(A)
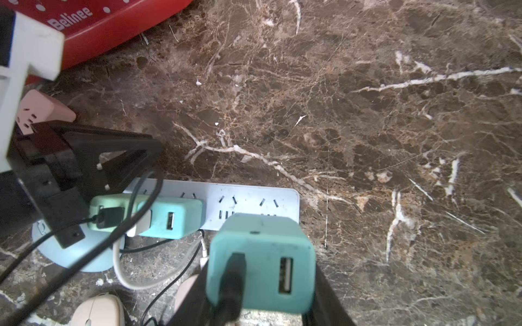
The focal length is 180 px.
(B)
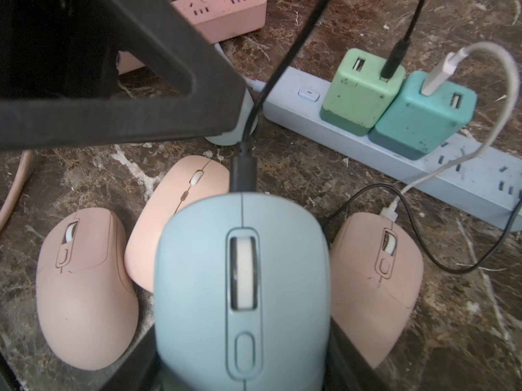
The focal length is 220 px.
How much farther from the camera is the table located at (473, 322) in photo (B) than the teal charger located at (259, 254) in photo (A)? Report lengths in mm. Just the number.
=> 104
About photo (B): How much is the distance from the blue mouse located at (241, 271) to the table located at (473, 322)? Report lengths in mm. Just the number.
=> 203
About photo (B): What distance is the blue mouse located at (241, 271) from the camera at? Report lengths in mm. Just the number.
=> 62
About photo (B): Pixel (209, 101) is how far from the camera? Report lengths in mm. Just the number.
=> 63
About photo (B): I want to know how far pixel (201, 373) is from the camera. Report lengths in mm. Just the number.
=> 57
